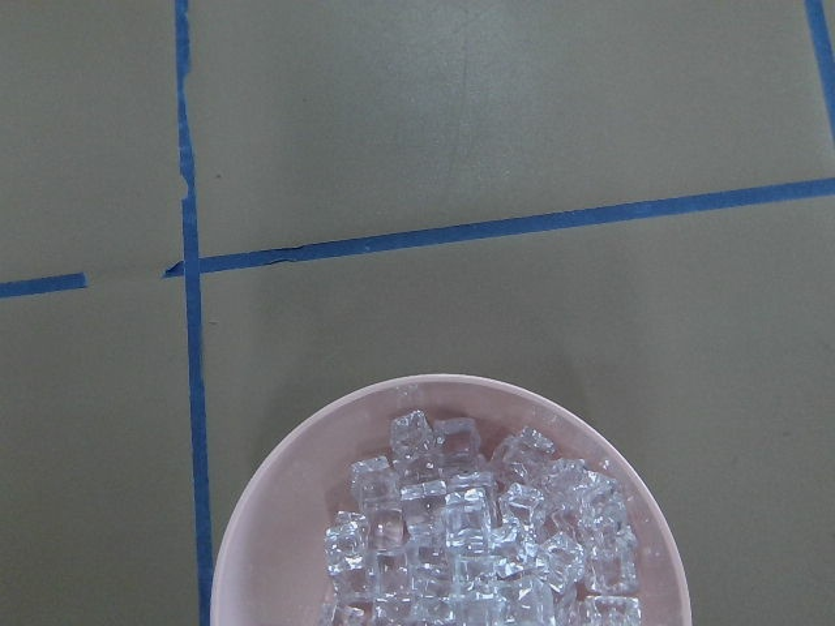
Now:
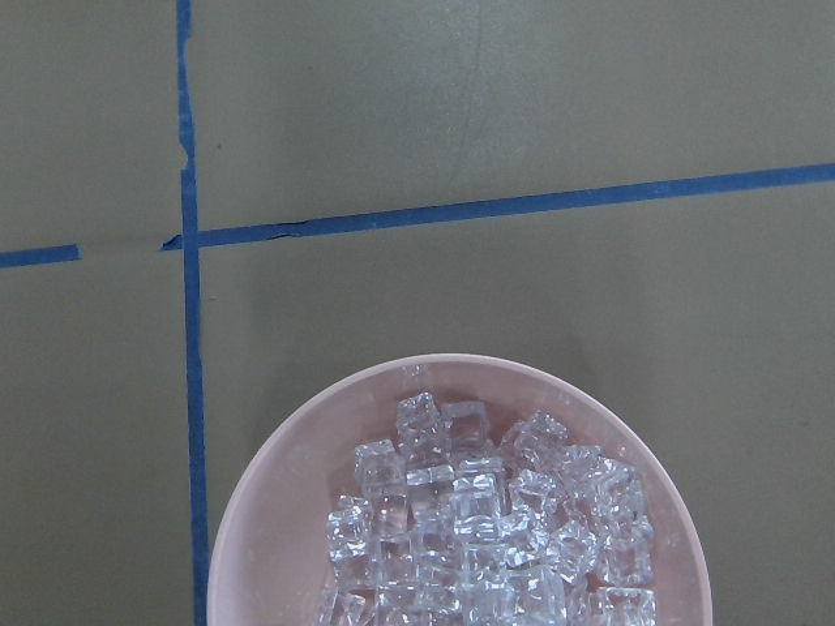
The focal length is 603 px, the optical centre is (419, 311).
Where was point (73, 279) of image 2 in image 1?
[80, 306]
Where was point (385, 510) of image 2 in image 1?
[381, 525]
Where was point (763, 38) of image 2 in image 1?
[738, 63]
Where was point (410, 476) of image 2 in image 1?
[404, 491]
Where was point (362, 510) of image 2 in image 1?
[358, 525]
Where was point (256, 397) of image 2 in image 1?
[256, 416]
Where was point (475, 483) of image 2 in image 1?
[466, 497]
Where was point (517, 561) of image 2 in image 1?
[507, 572]
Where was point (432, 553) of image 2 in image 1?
[427, 566]
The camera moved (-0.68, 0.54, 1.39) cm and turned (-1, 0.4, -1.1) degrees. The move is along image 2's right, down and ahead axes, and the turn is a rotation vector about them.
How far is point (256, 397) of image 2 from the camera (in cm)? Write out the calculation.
Same point in image 1: (256, 416)
Lens distortion: small
With the camera's turn undone = (256, 416) rotated by (1, -0.4, 1.1) degrees = (250, 402)
Parallax in x = 250 - 256 = -6 px, too small to triangulate
Estimated depth ~ 35.9 cm
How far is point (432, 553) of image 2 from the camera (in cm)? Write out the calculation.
Same point in image 1: (427, 566)
Lens distortion: small
With the camera's turn undone = (427, 566) rotated by (1, -0.4, 1.1) degrees = (418, 554)
Parallax in x = 418 - 432 = -14 px
Pixels from centre = 418 - 419 = -1 px
Depth = (focal length * move right - pixels from centre * move ahead) / parallax = (603 * (-0.68) - (-1) * 1.39) / (-14) = (-410.04 - (-1.39)) / (-14) = -408.65 / (-14) = 29.2 cm
